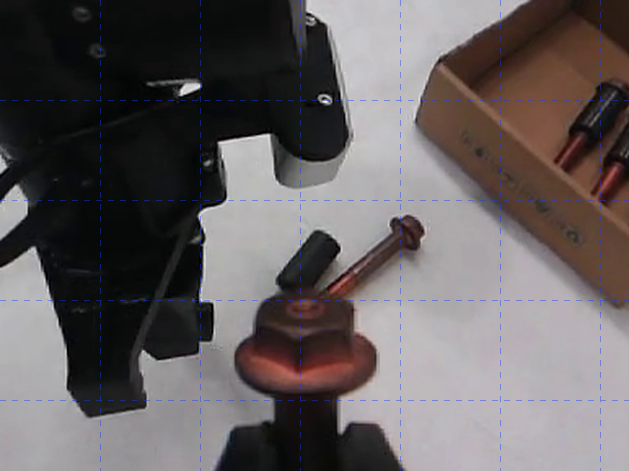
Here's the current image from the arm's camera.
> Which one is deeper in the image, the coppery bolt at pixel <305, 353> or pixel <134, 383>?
pixel <134, 383>
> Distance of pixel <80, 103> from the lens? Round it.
8 inches
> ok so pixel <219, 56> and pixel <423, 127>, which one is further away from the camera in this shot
pixel <423, 127>
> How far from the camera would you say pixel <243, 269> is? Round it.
16 inches
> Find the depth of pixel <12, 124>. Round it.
8 inches
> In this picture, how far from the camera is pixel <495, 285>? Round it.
16 inches
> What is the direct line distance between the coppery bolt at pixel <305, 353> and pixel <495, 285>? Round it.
13 inches
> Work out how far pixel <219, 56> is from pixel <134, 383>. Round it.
4 inches
